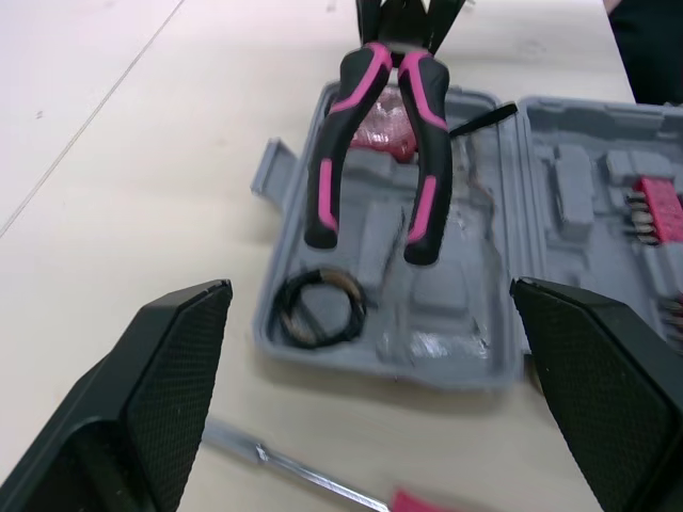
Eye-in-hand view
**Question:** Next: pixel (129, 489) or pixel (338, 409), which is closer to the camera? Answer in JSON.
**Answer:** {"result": "pixel (129, 489)"}

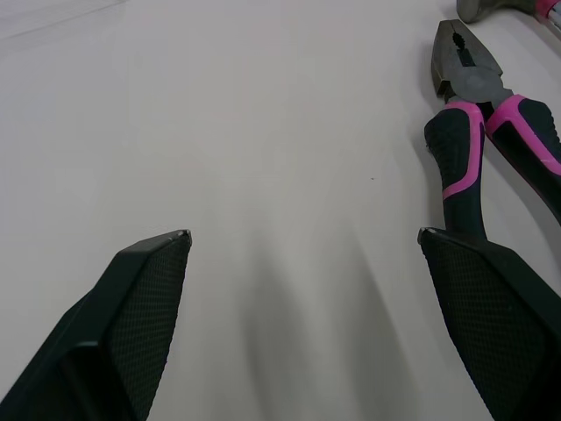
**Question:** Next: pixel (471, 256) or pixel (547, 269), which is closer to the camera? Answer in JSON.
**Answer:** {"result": "pixel (471, 256)"}

